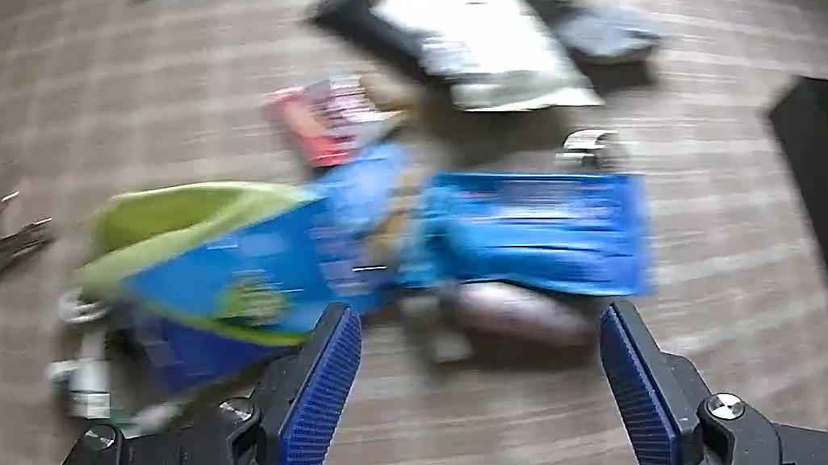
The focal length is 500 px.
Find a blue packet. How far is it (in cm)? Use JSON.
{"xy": [551, 232], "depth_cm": 23.0}
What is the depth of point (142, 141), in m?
0.230
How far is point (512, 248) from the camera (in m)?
0.221
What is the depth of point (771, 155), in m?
0.315
